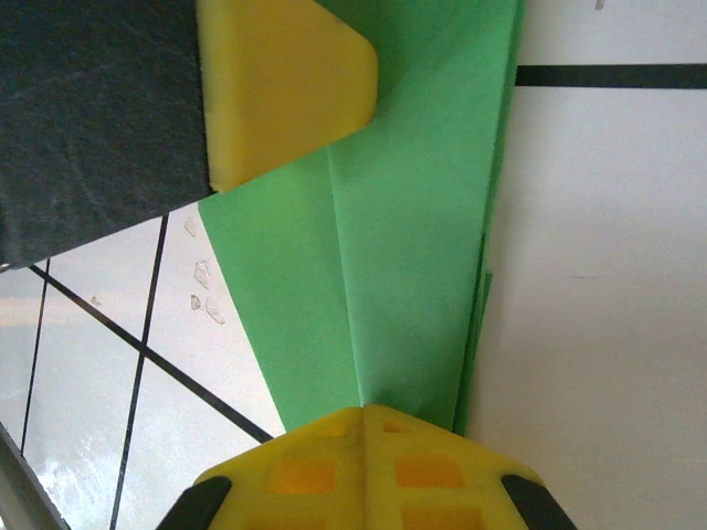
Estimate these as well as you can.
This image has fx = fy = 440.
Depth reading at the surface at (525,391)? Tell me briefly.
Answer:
Close to 8.2 cm.
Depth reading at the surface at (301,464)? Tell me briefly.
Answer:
Close to 7.1 cm.
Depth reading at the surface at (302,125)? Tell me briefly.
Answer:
Close to 7.3 cm.
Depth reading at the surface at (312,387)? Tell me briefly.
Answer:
Close to 10.8 cm.
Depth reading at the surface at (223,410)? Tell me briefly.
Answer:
Close to 13.4 cm.
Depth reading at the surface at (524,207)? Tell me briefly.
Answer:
Close to 8.3 cm.
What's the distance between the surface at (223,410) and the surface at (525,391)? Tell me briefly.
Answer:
My estimate is 9.1 cm.
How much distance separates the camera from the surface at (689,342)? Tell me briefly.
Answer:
Roughly 6.8 cm from the viewpoint.
